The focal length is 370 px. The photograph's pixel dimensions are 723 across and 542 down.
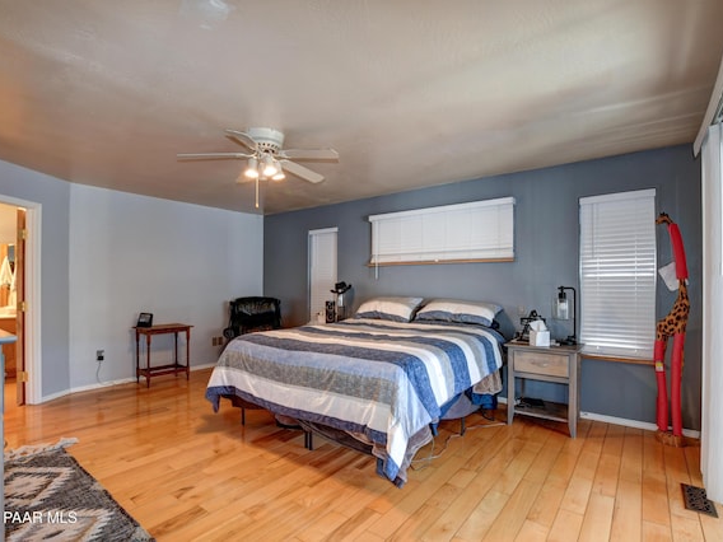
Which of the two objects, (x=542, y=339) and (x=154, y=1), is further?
(x=542, y=339)

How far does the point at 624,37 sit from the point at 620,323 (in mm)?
2536

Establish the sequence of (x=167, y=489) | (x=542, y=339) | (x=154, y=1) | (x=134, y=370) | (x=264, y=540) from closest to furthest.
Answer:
(x=154, y=1)
(x=264, y=540)
(x=167, y=489)
(x=542, y=339)
(x=134, y=370)

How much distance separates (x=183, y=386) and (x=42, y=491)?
7.98 feet

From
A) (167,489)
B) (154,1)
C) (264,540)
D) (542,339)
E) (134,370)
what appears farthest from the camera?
(134,370)

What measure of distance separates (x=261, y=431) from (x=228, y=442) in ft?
0.97

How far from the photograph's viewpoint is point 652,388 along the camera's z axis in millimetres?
3284

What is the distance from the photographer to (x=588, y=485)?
7.85ft

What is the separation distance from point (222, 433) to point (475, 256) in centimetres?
312

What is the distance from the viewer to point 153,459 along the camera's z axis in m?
2.72

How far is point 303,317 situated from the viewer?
6.01m

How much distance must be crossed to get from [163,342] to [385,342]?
3782 millimetres

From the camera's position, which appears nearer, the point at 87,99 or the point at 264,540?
the point at 264,540

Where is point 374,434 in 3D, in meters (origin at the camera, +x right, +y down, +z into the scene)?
(0.08, 0.98, 2.24)

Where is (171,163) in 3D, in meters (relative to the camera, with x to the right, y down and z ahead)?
(-1.88, -1.06, 3.69)

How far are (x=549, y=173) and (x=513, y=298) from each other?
133 centimetres

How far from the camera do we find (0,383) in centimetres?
165

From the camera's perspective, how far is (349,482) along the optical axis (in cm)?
242

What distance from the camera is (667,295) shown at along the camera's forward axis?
3242 millimetres

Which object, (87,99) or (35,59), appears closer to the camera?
(35,59)

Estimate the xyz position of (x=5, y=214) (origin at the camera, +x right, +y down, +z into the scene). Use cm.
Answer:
(-516, -82, 541)

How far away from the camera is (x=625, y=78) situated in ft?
7.18

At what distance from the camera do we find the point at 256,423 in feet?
11.2
